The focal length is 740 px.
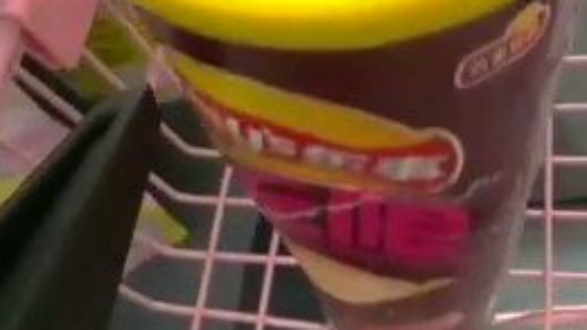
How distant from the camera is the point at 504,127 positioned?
0.338ft

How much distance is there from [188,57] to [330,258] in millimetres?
79

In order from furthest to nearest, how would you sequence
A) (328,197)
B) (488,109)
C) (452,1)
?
(328,197) → (488,109) → (452,1)

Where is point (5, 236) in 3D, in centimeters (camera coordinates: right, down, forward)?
(-3.4, 0.8, 9.4)

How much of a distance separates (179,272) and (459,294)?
26.6 cm

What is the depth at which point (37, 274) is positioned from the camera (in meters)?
0.089

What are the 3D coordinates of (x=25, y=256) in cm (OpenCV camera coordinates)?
(-3.1, 1.1, 9.3)

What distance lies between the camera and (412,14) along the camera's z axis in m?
0.070

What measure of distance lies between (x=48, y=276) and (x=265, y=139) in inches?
1.30

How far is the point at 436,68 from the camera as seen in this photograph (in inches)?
3.19

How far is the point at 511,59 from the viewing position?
0.086 m

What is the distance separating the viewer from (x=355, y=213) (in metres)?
0.127

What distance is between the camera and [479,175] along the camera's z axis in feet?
0.372

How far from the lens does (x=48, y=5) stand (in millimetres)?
220

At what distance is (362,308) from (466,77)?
0.365ft

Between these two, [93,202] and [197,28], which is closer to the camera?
[197,28]

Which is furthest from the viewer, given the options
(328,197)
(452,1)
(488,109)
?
(328,197)

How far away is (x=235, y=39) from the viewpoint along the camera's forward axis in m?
0.077

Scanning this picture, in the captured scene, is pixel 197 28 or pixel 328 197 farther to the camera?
pixel 328 197

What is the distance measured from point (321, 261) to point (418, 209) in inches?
1.77

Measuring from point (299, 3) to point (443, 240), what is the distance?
78mm

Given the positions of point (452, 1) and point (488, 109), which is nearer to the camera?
point (452, 1)

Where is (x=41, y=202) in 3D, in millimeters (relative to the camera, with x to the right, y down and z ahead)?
(-32, 5, 100)
